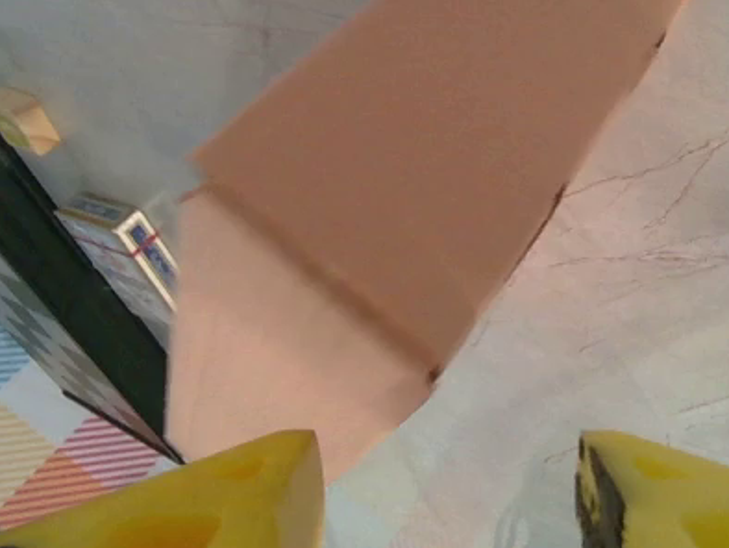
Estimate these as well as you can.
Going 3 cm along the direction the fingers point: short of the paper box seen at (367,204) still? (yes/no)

No

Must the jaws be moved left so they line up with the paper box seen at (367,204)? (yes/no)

Yes

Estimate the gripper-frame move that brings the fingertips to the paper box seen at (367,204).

Left 1.0 cm, then up 3.0 cm, then forward 1.5 cm

